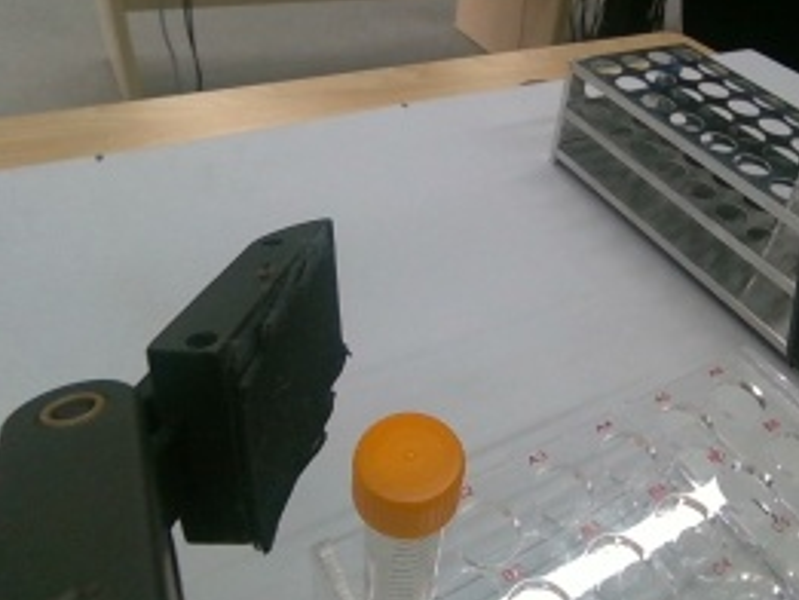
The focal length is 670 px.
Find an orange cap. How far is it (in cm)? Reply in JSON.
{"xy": [405, 488], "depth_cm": 11.7}
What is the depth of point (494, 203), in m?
0.41
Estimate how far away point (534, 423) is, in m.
0.28
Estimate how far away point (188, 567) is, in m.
0.22
